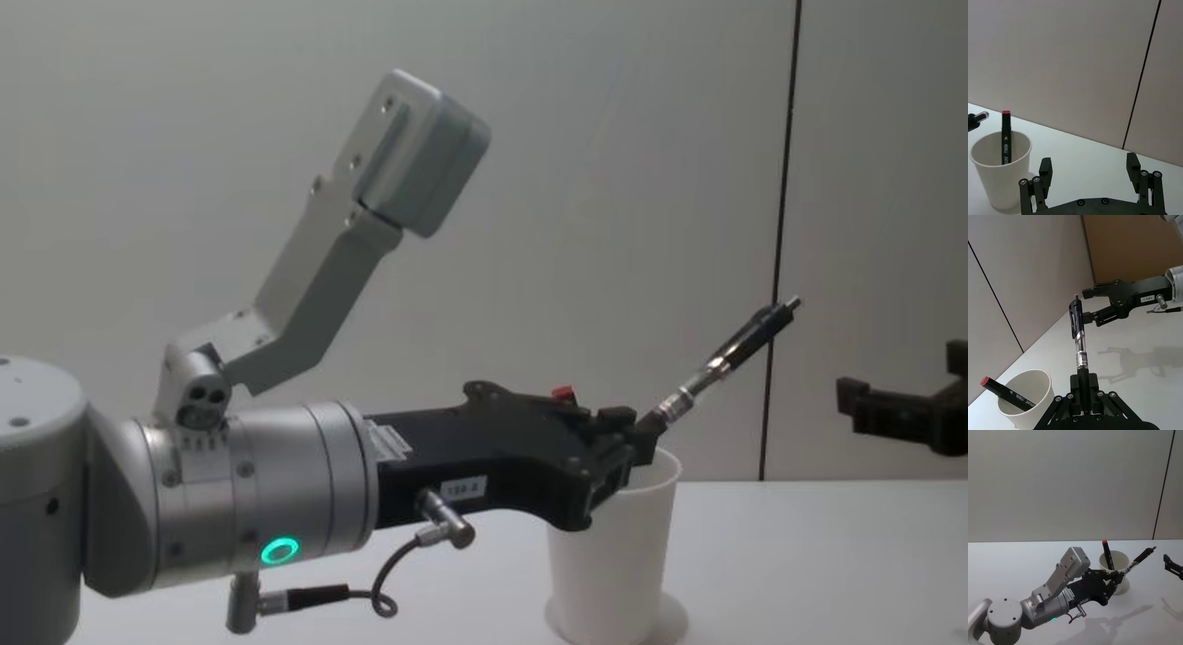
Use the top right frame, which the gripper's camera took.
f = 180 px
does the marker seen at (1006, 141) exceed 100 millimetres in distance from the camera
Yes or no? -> Yes
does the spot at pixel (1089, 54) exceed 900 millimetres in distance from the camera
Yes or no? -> No
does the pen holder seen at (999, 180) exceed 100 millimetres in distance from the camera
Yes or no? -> Yes
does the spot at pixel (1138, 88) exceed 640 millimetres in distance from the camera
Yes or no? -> No
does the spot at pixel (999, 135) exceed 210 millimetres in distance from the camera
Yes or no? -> Yes
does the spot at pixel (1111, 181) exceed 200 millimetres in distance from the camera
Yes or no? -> Yes
